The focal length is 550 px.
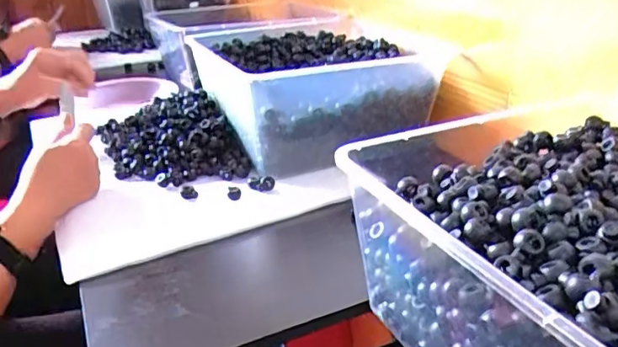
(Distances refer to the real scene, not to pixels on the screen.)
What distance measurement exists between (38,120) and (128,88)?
0.632 feet

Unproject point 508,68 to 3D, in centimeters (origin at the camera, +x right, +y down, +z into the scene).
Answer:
(27.7, -14.5, 75.6)

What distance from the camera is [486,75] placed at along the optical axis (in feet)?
2.51

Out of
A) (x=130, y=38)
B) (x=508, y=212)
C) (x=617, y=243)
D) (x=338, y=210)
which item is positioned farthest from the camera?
(x=130, y=38)

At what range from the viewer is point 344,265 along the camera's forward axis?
1.799 feet

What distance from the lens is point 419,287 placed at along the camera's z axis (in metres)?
0.37

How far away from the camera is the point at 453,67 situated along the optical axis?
74.9 centimetres

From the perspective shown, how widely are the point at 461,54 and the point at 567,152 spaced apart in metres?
0.30

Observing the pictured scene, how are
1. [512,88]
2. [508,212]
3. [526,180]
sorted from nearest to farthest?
[508,212] → [526,180] → [512,88]

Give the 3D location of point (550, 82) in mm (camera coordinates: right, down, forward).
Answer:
(333, -125, 753)

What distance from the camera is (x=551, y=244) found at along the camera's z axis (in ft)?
1.10

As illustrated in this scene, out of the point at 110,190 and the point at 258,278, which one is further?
the point at 110,190

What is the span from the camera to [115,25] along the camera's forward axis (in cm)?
131.7

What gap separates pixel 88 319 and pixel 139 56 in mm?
1030

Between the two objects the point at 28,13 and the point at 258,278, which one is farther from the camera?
the point at 28,13

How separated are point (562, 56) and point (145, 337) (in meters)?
0.63

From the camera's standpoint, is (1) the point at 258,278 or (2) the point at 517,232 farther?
(1) the point at 258,278

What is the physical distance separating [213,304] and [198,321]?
0.02 meters

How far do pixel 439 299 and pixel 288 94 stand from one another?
372mm

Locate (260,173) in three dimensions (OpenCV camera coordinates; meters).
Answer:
(-0.061, 0.001, 0.686)

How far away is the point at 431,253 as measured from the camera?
14.17 inches

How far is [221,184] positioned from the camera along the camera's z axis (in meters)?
0.68

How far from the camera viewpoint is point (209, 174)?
2.320 feet
